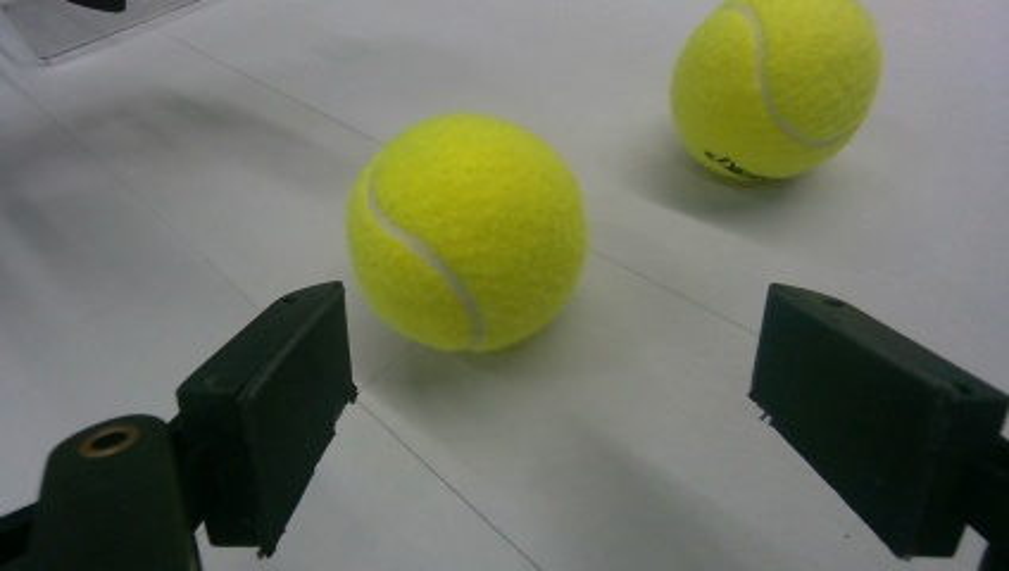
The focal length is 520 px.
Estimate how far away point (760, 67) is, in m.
0.160
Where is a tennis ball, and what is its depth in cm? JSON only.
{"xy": [465, 215], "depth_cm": 12.0}
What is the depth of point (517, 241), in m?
0.123
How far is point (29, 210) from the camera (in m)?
0.232
